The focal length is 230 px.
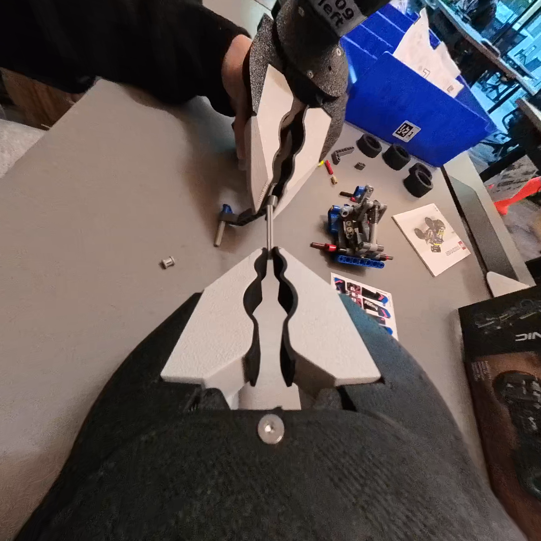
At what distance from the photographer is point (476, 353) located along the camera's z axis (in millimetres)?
257

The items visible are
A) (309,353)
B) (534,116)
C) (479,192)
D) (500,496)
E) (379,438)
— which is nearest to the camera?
(379,438)

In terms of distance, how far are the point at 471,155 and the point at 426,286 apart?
13.486 ft

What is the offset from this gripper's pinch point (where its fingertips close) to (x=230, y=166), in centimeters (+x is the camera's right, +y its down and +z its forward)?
(-4.4, -10.1, 9.8)

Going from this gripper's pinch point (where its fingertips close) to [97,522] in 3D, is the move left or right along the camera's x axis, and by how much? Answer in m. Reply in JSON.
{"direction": "left", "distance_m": 0.029}

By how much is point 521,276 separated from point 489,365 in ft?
1.06

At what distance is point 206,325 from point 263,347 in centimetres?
11.0

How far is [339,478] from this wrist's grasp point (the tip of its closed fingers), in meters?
0.12

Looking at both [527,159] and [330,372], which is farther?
[527,159]

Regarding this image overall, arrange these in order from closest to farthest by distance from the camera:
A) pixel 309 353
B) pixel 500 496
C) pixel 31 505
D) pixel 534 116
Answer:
pixel 309 353 < pixel 31 505 < pixel 500 496 < pixel 534 116

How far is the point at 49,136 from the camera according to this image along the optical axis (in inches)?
7.23

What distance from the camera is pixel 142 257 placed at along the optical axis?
0.566 ft

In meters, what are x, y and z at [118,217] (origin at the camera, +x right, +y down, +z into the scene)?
(-0.119, -0.041, 0.178)

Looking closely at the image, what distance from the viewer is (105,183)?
0.607 ft

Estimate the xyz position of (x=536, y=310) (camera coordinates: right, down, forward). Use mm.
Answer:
(266, 40, 228)

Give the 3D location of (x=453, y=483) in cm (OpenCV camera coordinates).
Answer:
(3.4, 4.0, 4.3)

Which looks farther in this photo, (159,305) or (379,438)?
(159,305)

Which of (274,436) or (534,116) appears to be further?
(534,116)

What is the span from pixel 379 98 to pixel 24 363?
1.736ft

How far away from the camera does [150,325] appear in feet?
0.51

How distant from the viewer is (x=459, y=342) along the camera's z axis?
0.28 metres

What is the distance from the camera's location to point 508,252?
0.46 meters

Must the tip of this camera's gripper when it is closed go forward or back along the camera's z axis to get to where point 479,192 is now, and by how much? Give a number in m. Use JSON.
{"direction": "forward", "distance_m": 0.389}

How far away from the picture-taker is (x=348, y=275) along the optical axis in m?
0.25

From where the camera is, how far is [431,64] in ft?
1.56

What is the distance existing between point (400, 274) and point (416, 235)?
0.310 ft

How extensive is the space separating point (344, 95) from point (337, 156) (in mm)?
143
